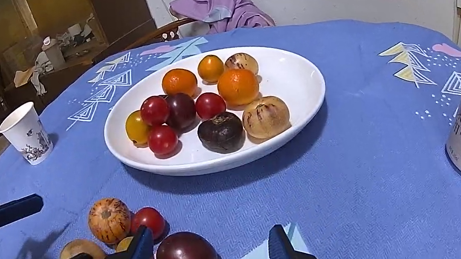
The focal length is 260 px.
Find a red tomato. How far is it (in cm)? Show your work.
Location: (209, 103)
Opposite edges: (196, 111), (222, 98)
Size in pixels = sqrt((222 - 196)^2 + (111 - 98)^2) = 29 px
Actual size ≈ 3.1 cm
Distance from the camera = focal length * actual size / size in pixels = 260 * 3.1 / 29 = 27.8 cm
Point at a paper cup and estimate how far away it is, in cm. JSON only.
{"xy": [24, 130], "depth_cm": 31.6}
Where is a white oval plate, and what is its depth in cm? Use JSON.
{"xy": [291, 78], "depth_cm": 30.4}
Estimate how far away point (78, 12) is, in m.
1.240
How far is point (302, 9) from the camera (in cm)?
106.4
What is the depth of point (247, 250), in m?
0.182
